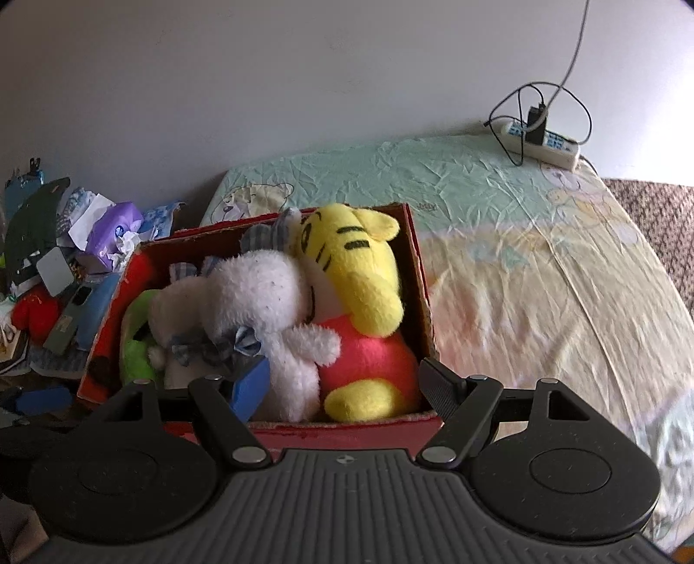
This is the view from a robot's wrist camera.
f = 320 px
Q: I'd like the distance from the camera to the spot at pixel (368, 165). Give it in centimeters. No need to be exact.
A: 56 centimeters
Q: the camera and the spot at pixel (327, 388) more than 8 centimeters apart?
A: yes
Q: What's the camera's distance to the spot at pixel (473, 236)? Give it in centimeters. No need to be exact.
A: 41 centimeters
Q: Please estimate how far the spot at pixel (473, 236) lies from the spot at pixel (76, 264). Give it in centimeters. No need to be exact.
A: 73 centimeters
